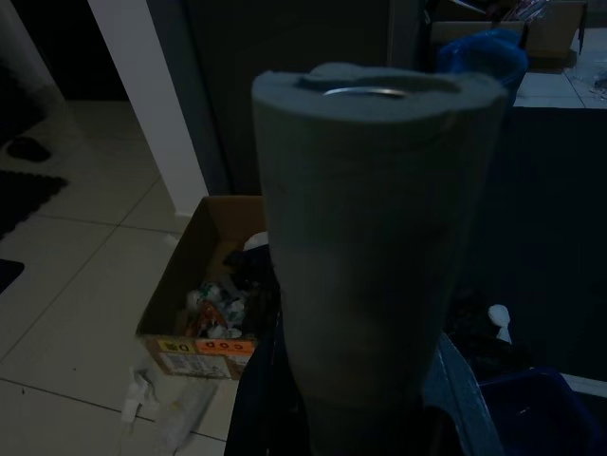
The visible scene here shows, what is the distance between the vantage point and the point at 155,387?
36.69 inches

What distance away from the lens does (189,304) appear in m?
1.014

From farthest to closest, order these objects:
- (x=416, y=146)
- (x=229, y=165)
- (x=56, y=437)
1. (x=229, y=165)
2. (x=56, y=437)
3. (x=416, y=146)

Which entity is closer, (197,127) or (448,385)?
(448,385)

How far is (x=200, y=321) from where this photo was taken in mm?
972

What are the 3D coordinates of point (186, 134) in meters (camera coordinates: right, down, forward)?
(-0.314, -0.245, 1.022)

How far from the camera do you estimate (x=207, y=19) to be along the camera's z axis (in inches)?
35.60

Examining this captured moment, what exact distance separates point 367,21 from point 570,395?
2.621 ft

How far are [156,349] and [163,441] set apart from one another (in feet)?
0.642

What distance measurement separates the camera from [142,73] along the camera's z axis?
0.927 metres

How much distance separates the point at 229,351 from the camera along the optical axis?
834 millimetres

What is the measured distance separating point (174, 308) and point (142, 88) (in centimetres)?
54.8

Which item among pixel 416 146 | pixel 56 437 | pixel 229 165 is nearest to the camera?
pixel 416 146

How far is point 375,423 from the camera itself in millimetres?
68

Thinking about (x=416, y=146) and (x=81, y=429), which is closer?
(x=416, y=146)

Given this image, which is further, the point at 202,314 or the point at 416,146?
the point at 202,314

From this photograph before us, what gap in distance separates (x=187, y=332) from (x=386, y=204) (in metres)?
0.992

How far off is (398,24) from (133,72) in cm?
62.6

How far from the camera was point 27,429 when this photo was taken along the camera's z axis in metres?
0.894

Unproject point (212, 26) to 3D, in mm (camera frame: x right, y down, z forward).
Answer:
(-219, -473, 912)

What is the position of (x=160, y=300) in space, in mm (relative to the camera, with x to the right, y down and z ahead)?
(-346, 172, 930)

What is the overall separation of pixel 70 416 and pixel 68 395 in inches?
2.26

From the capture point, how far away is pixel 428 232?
65 millimetres
